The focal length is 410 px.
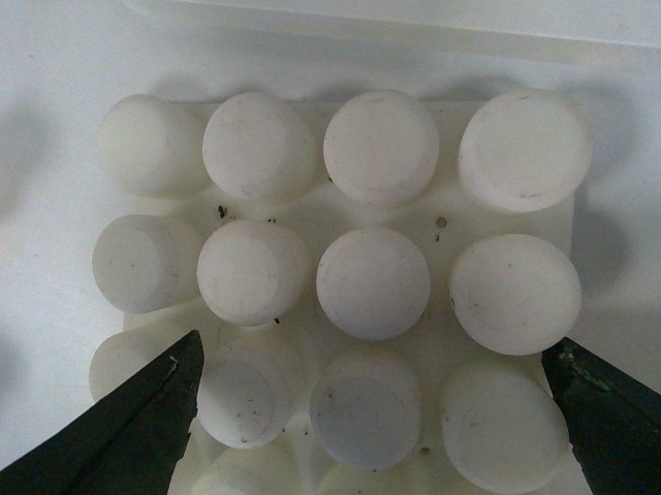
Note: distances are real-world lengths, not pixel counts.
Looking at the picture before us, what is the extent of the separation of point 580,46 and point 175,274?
11.4 centimetres

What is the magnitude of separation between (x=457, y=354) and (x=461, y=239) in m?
0.028

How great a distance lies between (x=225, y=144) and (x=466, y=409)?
0.262 ft

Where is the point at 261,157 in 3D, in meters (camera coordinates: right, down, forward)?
(-0.016, -0.022, 0.095)

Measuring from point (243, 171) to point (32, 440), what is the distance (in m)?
0.132

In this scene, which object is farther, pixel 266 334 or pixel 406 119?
pixel 266 334

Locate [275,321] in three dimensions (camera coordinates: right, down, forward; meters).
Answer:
(-0.015, 0.018, 0.110)

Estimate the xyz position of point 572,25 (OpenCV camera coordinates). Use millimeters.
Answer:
(58, -55, 98)

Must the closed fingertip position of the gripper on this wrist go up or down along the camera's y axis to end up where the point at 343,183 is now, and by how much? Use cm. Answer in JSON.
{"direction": "up", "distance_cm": 3.8}

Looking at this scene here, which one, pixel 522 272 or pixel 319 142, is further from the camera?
pixel 319 142

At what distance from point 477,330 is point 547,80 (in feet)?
0.216

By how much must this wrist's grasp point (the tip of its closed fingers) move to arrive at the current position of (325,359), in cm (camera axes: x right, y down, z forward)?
(-0.9, 0.5, 0.7)

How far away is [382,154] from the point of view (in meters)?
0.088

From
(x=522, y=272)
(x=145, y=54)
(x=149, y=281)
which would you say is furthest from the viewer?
(x=145, y=54)

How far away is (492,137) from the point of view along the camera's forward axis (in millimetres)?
83

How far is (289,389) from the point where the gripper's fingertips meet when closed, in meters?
0.021

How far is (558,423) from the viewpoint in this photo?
0.084 meters

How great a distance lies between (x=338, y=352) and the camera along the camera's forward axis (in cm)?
10.7

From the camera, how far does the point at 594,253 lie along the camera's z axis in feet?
0.330

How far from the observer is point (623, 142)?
98mm

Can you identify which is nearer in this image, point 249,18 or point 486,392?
point 486,392

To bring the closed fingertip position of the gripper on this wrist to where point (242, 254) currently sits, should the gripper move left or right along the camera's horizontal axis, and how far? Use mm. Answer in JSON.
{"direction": "left", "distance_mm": 28}

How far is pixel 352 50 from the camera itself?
0.370 feet

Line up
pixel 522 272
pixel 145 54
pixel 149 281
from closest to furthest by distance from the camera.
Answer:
pixel 522 272, pixel 149 281, pixel 145 54

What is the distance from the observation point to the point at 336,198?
107 millimetres

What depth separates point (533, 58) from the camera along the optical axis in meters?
0.102

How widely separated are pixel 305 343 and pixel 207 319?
0.029 m
